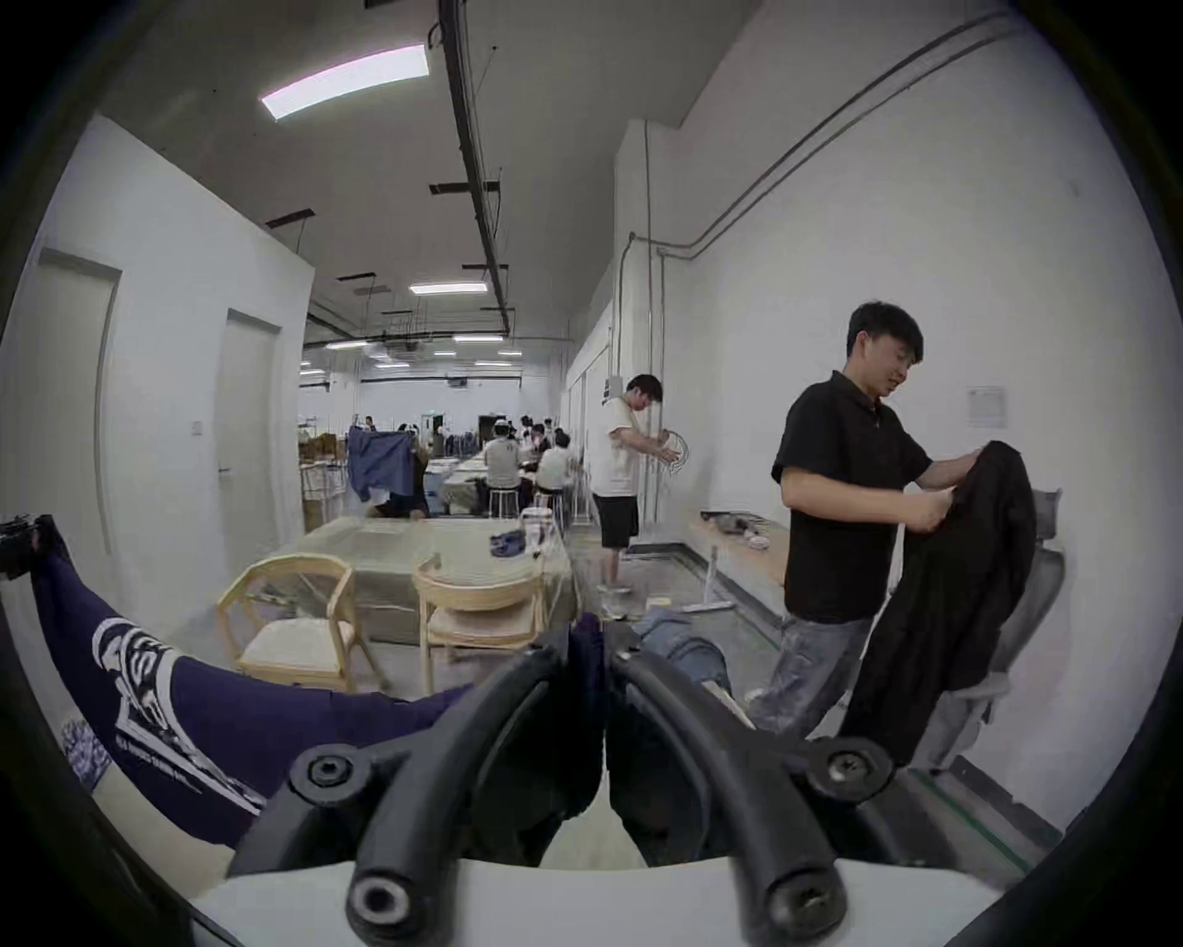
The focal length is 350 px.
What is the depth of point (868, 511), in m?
0.68
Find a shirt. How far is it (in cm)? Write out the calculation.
Position in the image: (613, 462)
Edges: (613, 398), (613, 496)
Span in the image = 496 - 398 = 98 px
Real span ≈ 70.9 cm
Distance from the camera = focal length * real span / span in the image = 350 * 70.9 / 98 = 253.2 cm
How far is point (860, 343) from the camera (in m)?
0.79
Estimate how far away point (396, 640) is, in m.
1.69
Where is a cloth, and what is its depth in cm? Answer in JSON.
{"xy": [844, 435], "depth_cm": 76.7}
